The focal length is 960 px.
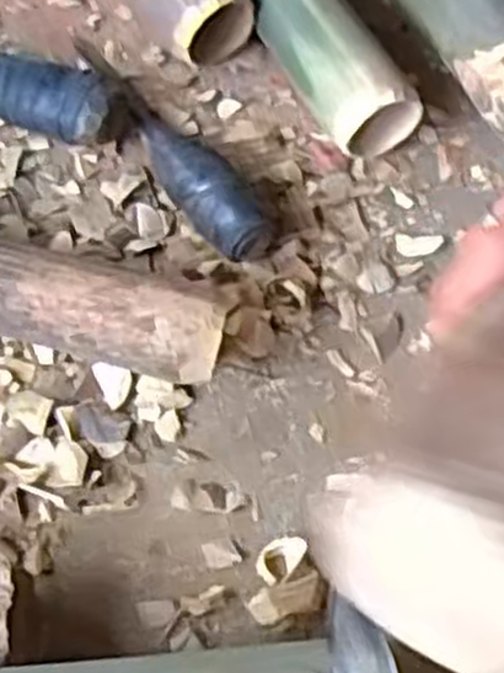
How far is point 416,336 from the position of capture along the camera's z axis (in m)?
0.54

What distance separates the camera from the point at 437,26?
589 mm

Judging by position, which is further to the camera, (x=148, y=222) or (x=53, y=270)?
(x=148, y=222)

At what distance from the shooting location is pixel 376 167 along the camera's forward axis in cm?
58.4

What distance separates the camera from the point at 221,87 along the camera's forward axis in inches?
23.56

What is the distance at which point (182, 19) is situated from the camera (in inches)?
21.83

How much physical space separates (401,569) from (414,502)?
0.085ft

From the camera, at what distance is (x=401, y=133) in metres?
0.58

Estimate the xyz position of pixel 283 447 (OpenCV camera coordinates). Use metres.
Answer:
(0.015, 0.054, 0.501)

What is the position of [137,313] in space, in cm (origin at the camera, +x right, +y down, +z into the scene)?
(-5.5, -1.2, 46.3)

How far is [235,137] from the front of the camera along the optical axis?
575mm

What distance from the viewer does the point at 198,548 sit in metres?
0.47

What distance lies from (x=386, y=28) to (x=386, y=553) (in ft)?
1.46

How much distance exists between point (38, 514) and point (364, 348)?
19.0 cm

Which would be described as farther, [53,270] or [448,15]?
[448,15]

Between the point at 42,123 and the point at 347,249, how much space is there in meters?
0.19

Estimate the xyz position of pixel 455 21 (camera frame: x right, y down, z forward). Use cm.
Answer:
(12.4, -19.3, 58.5)

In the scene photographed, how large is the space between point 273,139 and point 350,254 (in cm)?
8.6

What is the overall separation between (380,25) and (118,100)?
208 mm

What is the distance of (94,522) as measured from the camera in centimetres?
47.1
